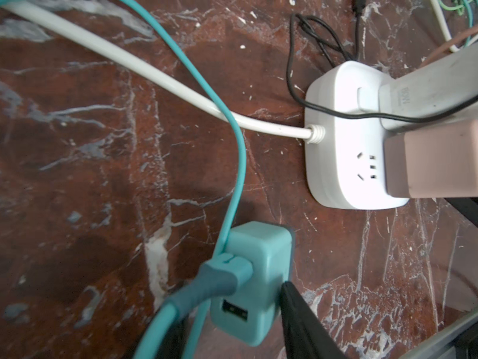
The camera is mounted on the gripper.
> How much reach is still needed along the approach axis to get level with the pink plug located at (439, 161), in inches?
1.9 inches
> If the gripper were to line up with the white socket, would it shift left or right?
right
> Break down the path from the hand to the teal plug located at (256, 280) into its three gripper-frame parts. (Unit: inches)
right by 0.4 inches; up by 0.6 inches; back by 0.2 inches
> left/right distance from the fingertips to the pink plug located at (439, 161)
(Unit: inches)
right by 4.8 inches
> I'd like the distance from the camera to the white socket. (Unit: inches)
5.0 inches
